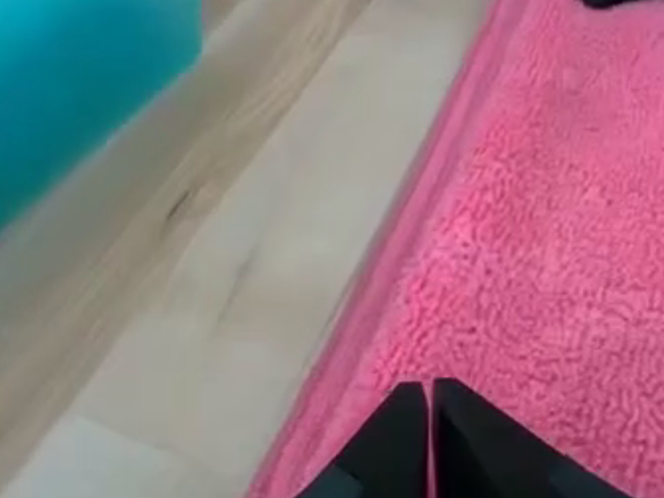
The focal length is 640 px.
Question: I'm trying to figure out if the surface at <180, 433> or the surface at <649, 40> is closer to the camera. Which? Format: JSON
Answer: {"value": "surface at <180, 433>"}

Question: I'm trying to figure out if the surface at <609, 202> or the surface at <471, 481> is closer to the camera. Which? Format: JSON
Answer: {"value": "surface at <471, 481>"}

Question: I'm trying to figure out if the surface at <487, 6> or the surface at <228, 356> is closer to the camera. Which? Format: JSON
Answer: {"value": "surface at <228, 356>"}

